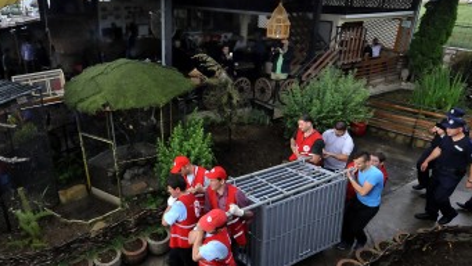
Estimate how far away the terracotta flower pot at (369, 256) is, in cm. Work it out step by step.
Opposite edges: (355, 255), (379, 255)
Actual span ~ 30.7 cm
Span in the image = 379 - 355 = 24 px
Focal length ~ 350 px
Distance from the camera = focal length * actual span / span in the image = 350 * 30.7 / 24 = 447.7 cm
